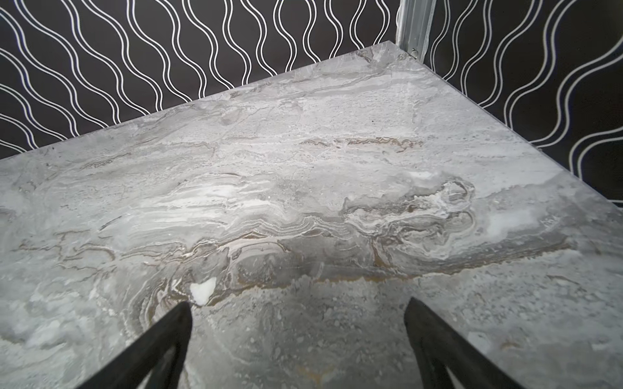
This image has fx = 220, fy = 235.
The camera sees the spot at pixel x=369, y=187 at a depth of 201 millimeters.
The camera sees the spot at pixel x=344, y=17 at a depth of 363 millimeters.
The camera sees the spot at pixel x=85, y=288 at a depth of 187 millimeters.
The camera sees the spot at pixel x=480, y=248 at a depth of 153 millimeters.
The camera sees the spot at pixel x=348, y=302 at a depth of 147 millimeters.
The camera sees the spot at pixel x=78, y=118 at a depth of 381 millimeters.
